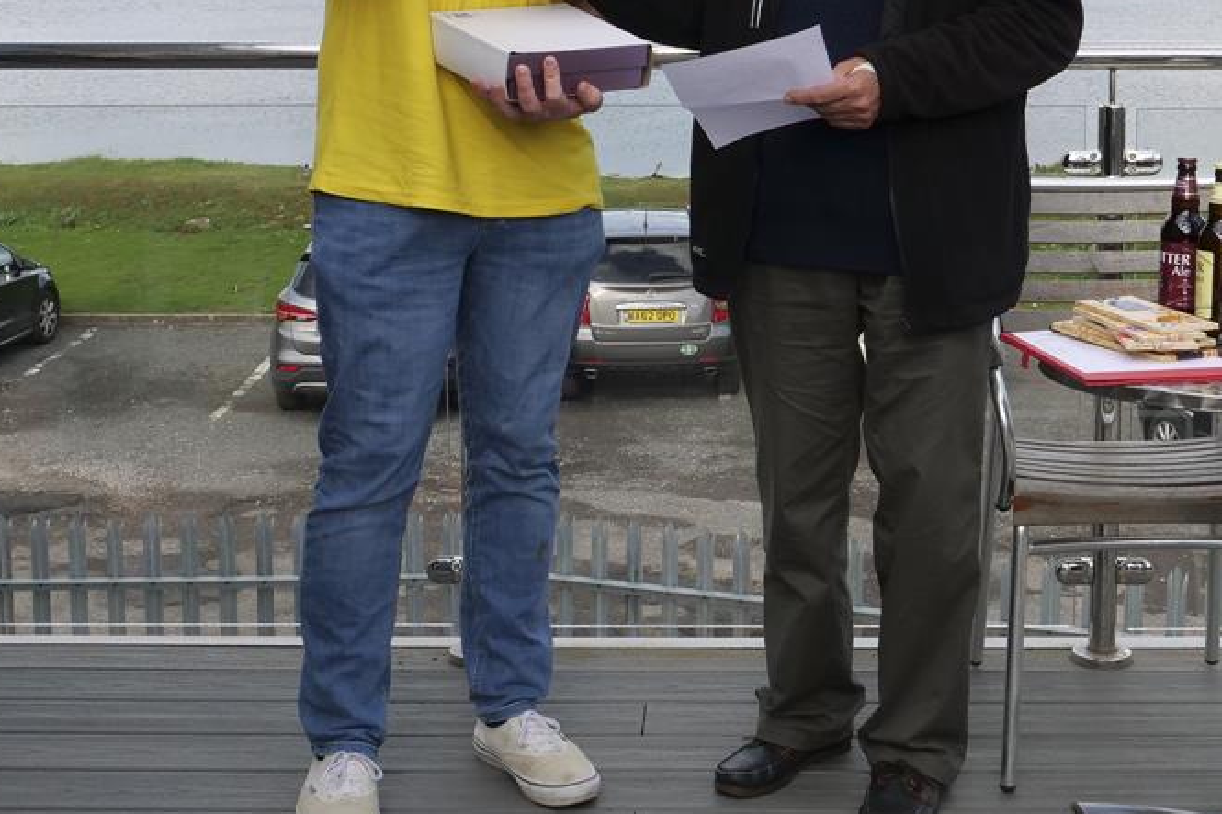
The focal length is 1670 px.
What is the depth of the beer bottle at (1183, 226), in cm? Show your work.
Edges: (1189, 158), (1172, 309)
True size ≈ 22.5 cm
Apparent size = √((1189 - 1172)² + (309 - 158)²) = 152 px
Depth = focal length · true size / apparent size = 1670 · 22.5 / 152 = 247.2 cm
